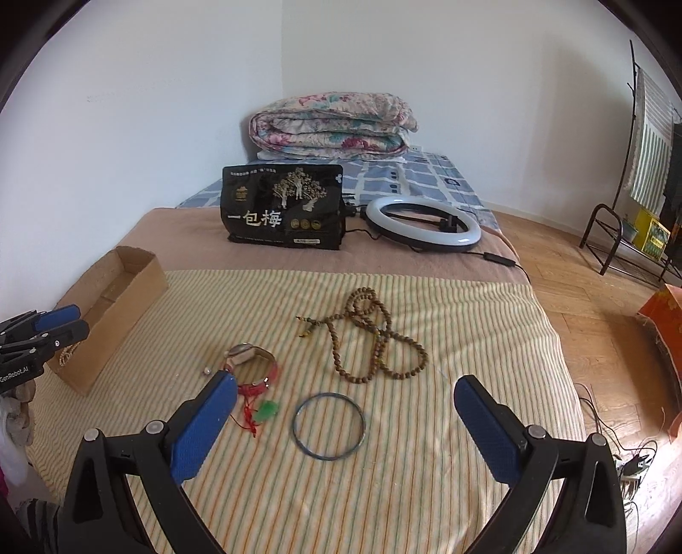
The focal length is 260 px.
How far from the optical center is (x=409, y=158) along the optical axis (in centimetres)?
115.7

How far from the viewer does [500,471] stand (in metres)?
0.057

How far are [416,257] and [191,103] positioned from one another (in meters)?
0.934

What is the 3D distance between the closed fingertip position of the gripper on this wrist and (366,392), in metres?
0.144

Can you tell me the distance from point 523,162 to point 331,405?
179.9 centimetres

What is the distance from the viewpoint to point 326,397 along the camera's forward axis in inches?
10.00

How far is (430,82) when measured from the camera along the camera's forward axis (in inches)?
41.61

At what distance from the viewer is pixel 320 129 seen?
3.222 feet

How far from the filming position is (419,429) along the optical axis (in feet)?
0.739

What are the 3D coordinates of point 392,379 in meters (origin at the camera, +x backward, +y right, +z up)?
(-0.268, 0.053, -0.089)

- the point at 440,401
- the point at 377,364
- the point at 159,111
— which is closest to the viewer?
the point at 440,401

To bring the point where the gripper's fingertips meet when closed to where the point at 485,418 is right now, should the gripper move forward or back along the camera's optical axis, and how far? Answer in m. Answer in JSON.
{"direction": "back", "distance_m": 0.057}

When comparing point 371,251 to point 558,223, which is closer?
point 371,251

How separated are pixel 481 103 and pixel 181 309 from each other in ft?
5.626

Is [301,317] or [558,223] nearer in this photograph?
[301,317]

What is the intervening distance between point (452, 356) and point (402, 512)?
7.29 inches

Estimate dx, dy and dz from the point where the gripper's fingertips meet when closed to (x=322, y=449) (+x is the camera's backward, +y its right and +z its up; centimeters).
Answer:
(-8.5, -2.1, -10.6)

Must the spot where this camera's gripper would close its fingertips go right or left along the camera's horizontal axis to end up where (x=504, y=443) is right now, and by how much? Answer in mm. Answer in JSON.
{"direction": "right", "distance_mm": 48}

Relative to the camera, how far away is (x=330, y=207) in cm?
41.4

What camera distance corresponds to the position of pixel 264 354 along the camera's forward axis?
280mm

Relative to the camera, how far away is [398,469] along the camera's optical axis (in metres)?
0.196

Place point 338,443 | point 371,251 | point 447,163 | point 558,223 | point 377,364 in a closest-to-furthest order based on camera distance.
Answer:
point 338,443, point 377,364, point 371,251, point 447,163, point 558,223

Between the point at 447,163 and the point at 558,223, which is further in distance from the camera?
the point at 558,223

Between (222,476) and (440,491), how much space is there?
0.656ft

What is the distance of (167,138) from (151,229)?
1.119ft

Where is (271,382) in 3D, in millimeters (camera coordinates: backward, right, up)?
(-262, -76, -92)

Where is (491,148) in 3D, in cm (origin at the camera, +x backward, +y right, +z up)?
(-122.7, 91.1, 90.9)
